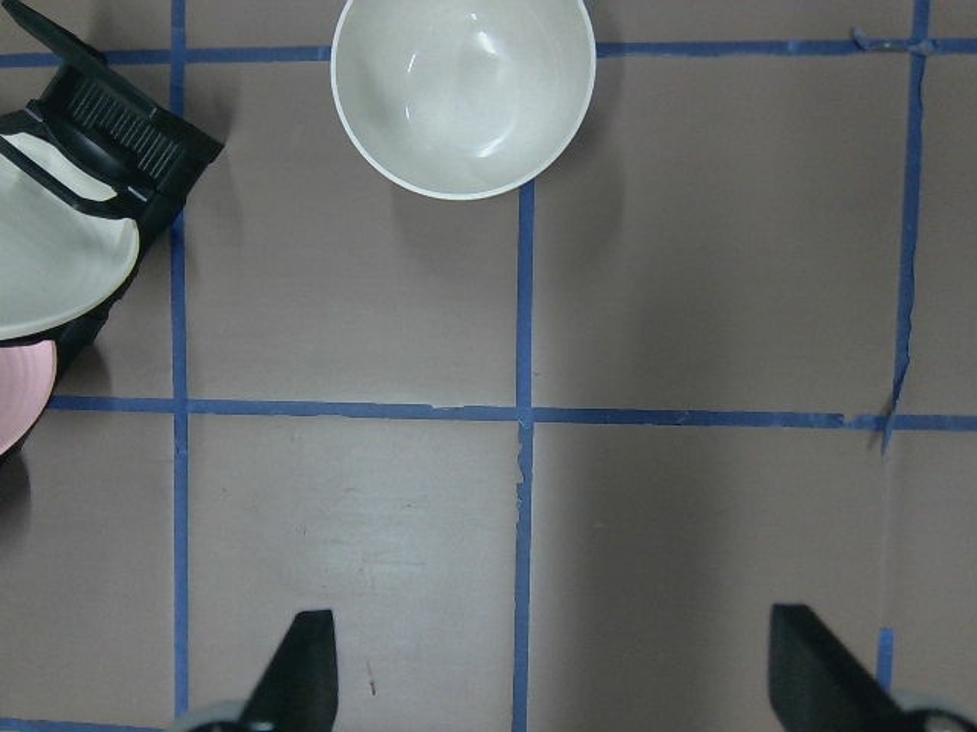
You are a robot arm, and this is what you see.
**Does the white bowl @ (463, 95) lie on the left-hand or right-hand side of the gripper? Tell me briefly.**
The white bowl @ (463, 95) lies to the gripper's left.

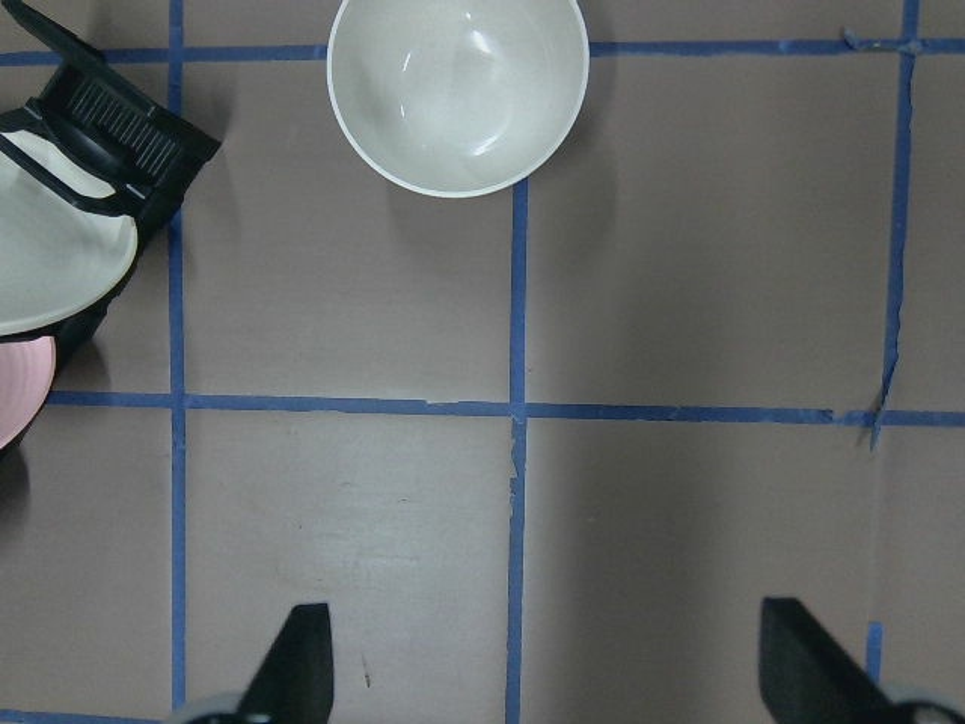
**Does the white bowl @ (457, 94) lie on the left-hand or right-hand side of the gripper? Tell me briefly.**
The white bowl @ (457, 94) lies to the gripper's left.

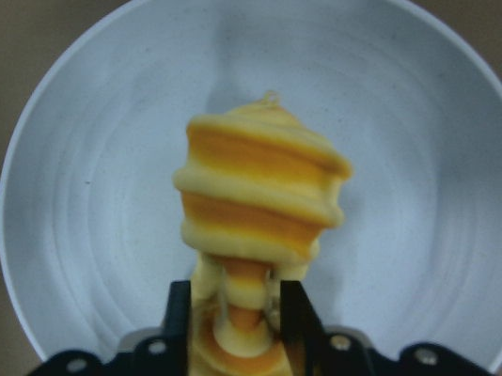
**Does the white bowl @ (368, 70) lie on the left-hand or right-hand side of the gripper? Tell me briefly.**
The white bowl @ (368, 70) lies to the gripper's right.

